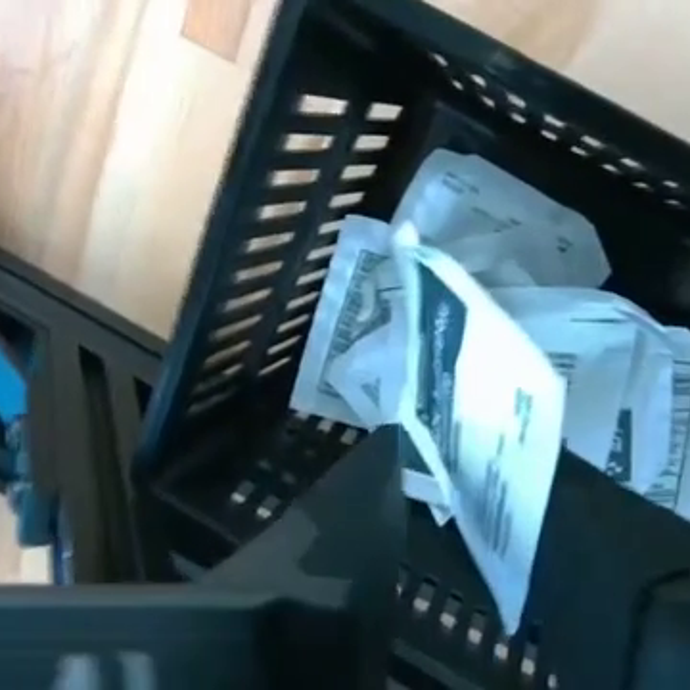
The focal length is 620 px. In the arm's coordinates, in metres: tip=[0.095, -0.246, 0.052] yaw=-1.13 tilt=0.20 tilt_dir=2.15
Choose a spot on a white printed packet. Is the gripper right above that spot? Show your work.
White printed packet: pixel (485, 451)
Where the gripper would land: (486, 347)
Error right in the picture ≈ 0.006 m
Error up in the picture ≈ 0.010 m, after correcting for the viewing angle (in raw pixels, the point is below the landing spot)
Picture right, in the arm's axes = (cos(yaw), sin(yaw)) = (cos(-1.13), sin(-1.13)) = (0.427, -0.904)
Picture up, in the arm's axes = (-sin(yaw), cos(yaw)) = (0.904, 0.427)
Move = error right * picture right + error up * picture up = 0.006 * (0.427, -0.904) + 0.010 * (0.904, 0.427) = (0.012, -0.001) m
New position = tip + move = (0.095, -0.246) + (0.012, -0.001) = (0.107, -0.247) m
Distance to move = sqrt(0.012^2 + (-0.001)^2) = 0.012 m
Lined up (within 0.02 m)? 0.012 < 0.02, so yes
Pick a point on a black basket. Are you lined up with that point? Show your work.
Black basket: pixel (265, 211)
Where the gripper would land: (486, 347)
Error right in the picture ≈ -0.037 m
Error up in the picture ≈ 0.041 m
Picture right, in the arm's axes = (cos(yaw), sin(yaw)) = (cos(-1.13), sin(-1.13)) = (0.427, -0.904)
Picture up, in the arm's axes = (-sin(yaw), cos(yaw)) = (0.904, 0.427)
Move = error right * picture right + error up * picture up = -0.037 * (0.427, -0.904) + 0.041 * (0.904, 0.427) = (0.021, 0.051) m
New position = tip + move = (0.095, -0.246) + (0.021, 0.051) = (0.116, -0.195) m
Distance to move = sqrt(0.021^2 + 0.051^2) = 0.055 m
Lined up (within 0.02 m)? 0.055 >= 0.02, so no
